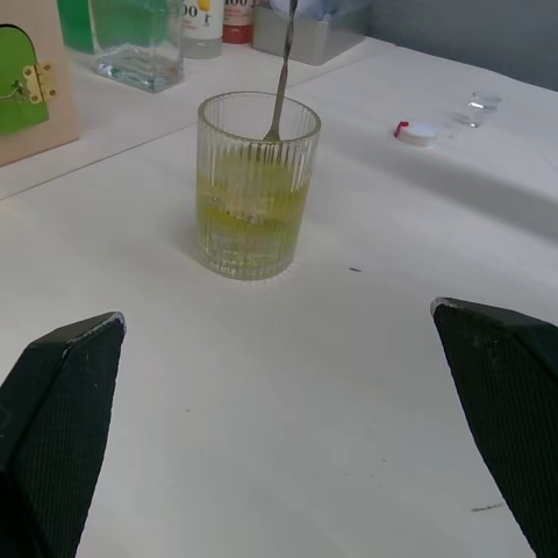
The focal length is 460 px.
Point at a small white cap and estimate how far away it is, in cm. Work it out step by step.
Pixel: (419, 134)
Edge pixels: (396, 128), (435, 138)
Size in pixels = sqrt((435 - 396)^2 + (138 - 128)^2) = 40 px
True size: about 3.8 cm
Distance from the camera = focal length * true size / size in pixels = 460 * 3.8 / 40 = 43.7 cm
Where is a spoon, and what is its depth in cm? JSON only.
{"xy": [274, 124], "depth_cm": 27.4}
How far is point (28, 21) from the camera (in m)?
0.316
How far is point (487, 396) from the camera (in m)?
0.081
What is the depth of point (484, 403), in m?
0.082
